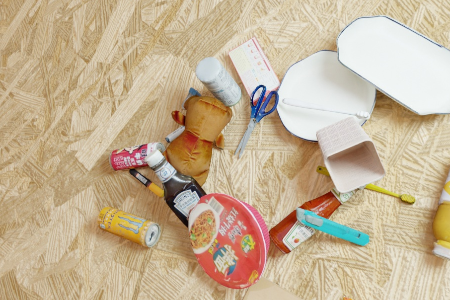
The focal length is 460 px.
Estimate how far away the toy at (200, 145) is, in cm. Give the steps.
Edges: (217, 99), (178, 171)
Actual size across the view: about 18.3 cm
Apparent size = sqrt((217 - 178)^2 + (171 - 99)^2) = 82 px
Distance from the camera = focal length * actual size / apparent size = 460 * 18.3 / 82 = 102.7 cm
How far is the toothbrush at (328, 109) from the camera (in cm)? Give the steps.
Edges: (282, 101), (370, 116)
Actual size across the view: about 18.1 cm
Apparent size = sqrt((370 - 282)^2 + (116 - 101)^2) = 89 px
Distance from the camera = focal length * actual size / apparent size = 460 * 18.1 / 89 = 93.6 cm
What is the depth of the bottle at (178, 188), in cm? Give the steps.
Edges: (148, 154), (193, 207)
Actual size across the view: about 14.7 cm
Apparent size = sqrt((193 - 148)^2 + (207 - 154)^2) = 70 px
Distance from the camera = focal length * actual size / apparent size = 460 * 14.7 / 70 = 96.6 cm
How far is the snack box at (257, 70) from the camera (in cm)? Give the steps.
Edges: (242, 43), (267, 93)
Actual size across the view: about 12.9 cm
Apparent size = sqrt((267 - 242)^2 + (93 - 43)^2) = 56 px
Distance from the camera = focal length * actual size / apparent size = 460 * 12.9 / 56 = 106.0 cm
